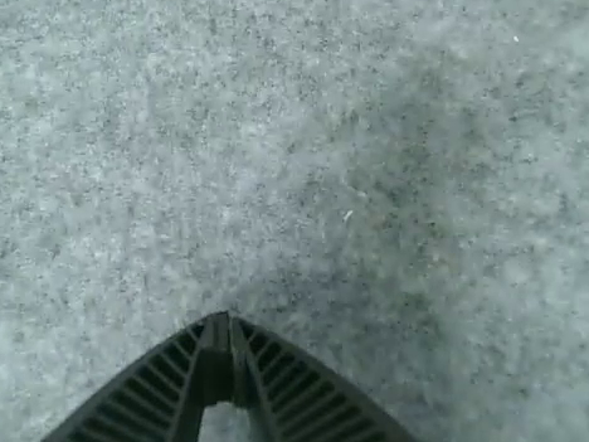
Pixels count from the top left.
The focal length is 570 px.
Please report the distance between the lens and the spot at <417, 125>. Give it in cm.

Estimated at 17.9 cm.

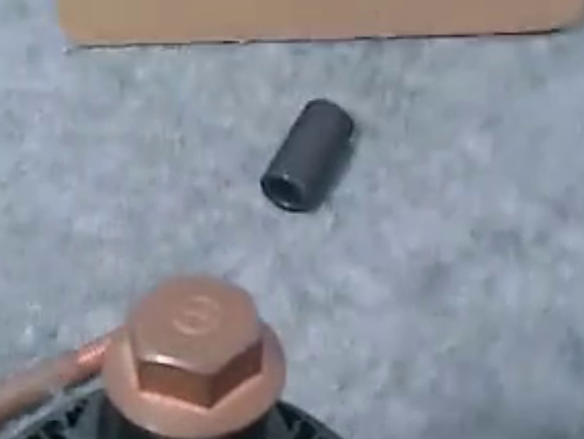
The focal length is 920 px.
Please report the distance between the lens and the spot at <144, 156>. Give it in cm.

Estimated at 31.6 cm.

